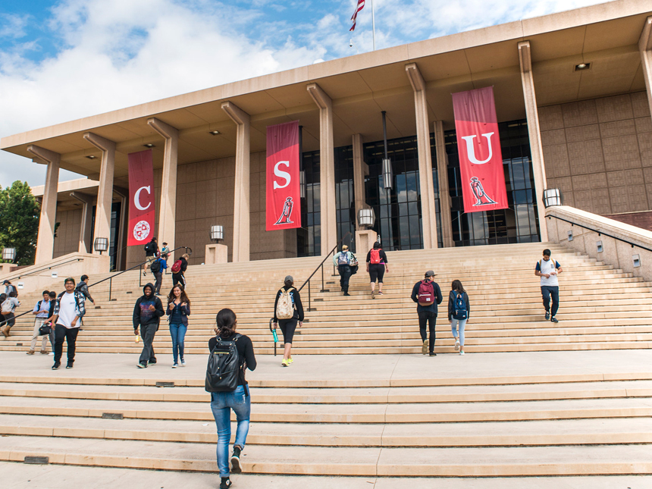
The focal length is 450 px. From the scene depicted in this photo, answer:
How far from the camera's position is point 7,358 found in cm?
1002

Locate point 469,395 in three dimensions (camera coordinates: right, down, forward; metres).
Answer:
(1.65, 1.73, 5.14)

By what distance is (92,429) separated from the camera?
508cm

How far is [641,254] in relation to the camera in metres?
10.5

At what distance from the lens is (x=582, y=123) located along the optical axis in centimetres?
2130

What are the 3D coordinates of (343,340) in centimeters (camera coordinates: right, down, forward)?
(36, 201, 949)

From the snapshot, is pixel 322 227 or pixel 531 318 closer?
pixel 531 318

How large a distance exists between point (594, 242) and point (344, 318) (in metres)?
7.56

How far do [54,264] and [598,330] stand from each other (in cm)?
2129

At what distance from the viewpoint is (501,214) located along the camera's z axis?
22.9 metres

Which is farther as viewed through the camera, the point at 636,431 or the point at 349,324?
the point at 349,324

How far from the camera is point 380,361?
24.9ft

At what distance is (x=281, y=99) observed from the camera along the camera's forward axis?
71.6 ft

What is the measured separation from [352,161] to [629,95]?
1391 cm

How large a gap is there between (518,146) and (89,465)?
2389 centimetres

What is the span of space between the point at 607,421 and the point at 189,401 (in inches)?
188

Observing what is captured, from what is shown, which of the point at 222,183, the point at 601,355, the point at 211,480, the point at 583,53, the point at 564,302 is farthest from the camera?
the point at 222,183

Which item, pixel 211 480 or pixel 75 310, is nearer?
pixel 211 480

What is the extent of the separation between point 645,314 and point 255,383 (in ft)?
25.3

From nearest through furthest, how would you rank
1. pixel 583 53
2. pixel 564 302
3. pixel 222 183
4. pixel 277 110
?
pixel 564 302 < pixel 583 53 < pixel 277 110 < pixel 222 183

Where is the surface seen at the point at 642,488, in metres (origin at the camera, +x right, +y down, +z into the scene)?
(2.37, 1.82, 3.31)

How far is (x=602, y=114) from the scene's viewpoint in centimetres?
2105

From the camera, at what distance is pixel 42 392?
6.42m
